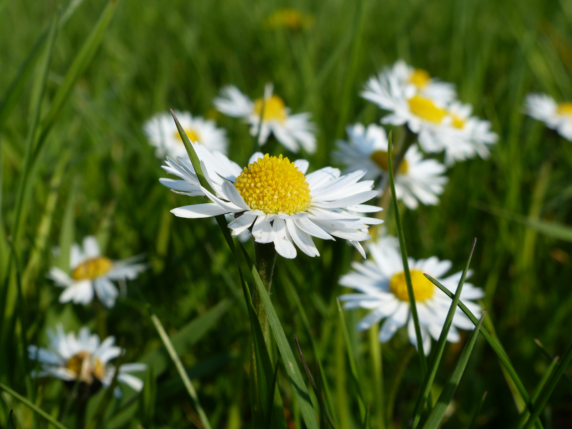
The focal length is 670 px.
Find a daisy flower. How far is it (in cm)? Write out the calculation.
Position in the image: (277, 200)
Opposite edges: (161, 179), (380, 221)
Apparent size = √((380 − 161)² + (221 − 179)²) = 223 px
Physical size ≈ 2.3 cm
Distance = focal length × physical size / apparent size = 670 × 2.3 / 223 = 6.9 cm
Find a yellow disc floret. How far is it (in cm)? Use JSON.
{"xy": [274, 186], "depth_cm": 7.1}
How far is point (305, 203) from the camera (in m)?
0.074
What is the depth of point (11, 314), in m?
0.087
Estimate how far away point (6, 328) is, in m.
0.085
